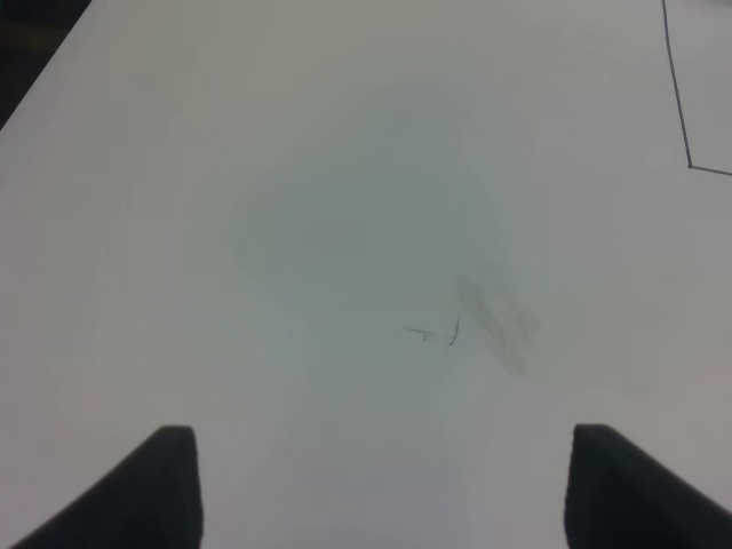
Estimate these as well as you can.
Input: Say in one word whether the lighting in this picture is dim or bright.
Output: Dim
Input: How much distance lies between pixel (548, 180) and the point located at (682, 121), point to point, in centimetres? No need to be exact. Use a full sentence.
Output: The distance separating pixel (548, 180) and the point located at (682, 121) is roughly 11 cm.
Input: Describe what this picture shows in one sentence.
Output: Two dark gripper fingers reach in from the bottom edge over a pale, mostly empty surface with a few dark marks, a grey smudge and a thin dark line in the top right corner.
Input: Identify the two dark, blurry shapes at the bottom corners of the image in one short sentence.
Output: They are the fingers of the gripper.
